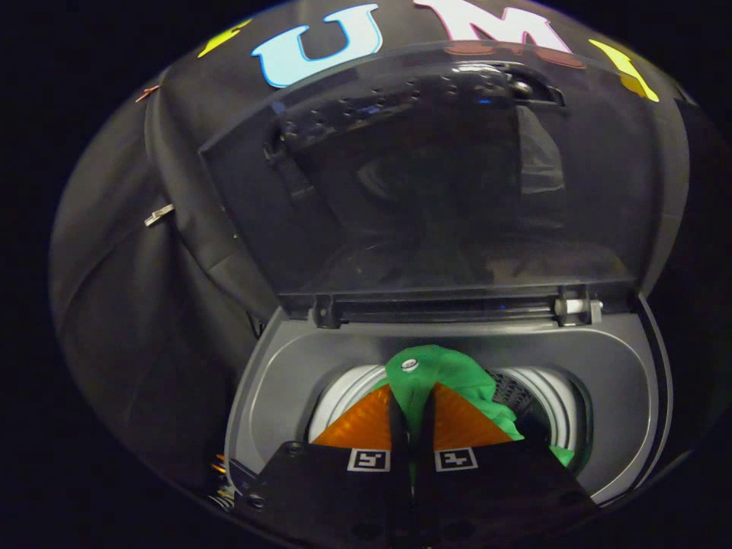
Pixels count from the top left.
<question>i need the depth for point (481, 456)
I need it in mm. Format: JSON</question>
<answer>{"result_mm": 54}</answer>
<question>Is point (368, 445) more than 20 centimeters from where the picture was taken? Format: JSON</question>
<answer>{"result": false}</answer>
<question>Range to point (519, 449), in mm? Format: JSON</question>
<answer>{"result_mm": 51}</answer>
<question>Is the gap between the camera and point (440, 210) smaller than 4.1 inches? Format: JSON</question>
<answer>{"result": false}</answer>
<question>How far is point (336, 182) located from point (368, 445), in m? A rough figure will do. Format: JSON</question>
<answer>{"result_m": 0.18}</answer>
